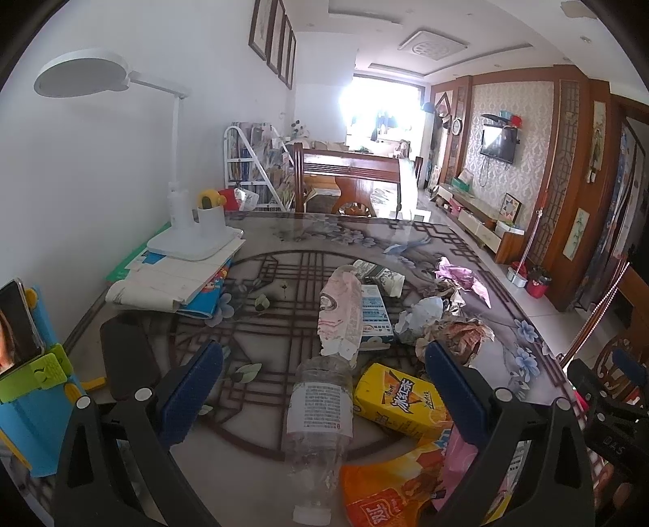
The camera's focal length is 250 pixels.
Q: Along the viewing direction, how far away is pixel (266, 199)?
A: roughly 112.3 cm
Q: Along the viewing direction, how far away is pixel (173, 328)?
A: roughly 32.6 cm
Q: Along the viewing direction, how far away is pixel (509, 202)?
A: roughly 231.1 cm
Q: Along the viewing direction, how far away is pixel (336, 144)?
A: roughly 320.4 cm
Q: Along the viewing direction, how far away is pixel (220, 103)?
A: roughly 82.9 cm
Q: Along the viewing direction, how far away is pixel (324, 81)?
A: roughly 270.9 cm
